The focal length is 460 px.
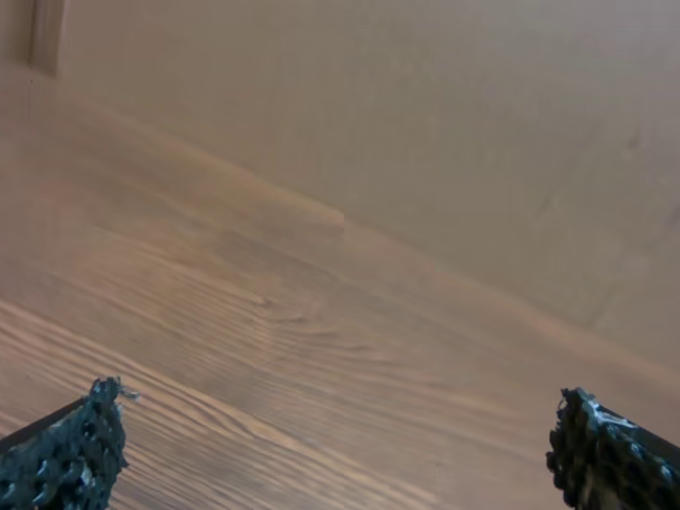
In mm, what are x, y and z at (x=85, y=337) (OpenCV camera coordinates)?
(-166, 54, 301)

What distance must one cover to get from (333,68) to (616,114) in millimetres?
338

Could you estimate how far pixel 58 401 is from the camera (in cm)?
25.8

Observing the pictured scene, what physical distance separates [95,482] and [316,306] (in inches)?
13.58

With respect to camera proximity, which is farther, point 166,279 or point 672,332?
point 672,332

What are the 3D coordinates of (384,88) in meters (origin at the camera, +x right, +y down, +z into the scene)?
(0.054, -0.204, 0.562)

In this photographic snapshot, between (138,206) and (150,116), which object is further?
(150,116)

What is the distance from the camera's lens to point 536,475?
35.4 cm

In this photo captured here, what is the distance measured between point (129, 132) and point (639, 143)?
622 millimetres

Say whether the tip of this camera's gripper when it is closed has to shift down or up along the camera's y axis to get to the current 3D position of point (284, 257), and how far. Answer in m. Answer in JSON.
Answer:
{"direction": "up", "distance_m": 0.032}

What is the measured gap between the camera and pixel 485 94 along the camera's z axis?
0.544m

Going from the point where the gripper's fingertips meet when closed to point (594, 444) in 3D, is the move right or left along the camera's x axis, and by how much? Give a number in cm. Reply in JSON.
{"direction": "right", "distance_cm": 4.6}

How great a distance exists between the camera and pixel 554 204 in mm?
579

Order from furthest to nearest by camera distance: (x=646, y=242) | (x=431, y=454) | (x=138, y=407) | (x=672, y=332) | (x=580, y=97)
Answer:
(x=672, y=332) → (x=646, y=242) → (x=580, y=97) → (x=431, y=454) → (x=138, y=407)

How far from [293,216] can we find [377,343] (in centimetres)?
21.8

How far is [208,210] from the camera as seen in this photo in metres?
0.498

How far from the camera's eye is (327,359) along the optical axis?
376 mm

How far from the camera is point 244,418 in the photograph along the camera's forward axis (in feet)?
0.973

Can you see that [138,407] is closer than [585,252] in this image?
Yes

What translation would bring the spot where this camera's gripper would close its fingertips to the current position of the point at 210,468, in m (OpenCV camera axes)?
(-0.074, 0.087, 0.166)

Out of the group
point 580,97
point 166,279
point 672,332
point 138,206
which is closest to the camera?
point 166,279

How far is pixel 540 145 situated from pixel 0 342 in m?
0.559

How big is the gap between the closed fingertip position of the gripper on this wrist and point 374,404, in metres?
0.271

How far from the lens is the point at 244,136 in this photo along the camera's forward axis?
0.618 meters

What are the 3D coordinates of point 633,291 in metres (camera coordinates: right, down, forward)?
(0.391, 0.048, 0.604)

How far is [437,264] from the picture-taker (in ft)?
2.018
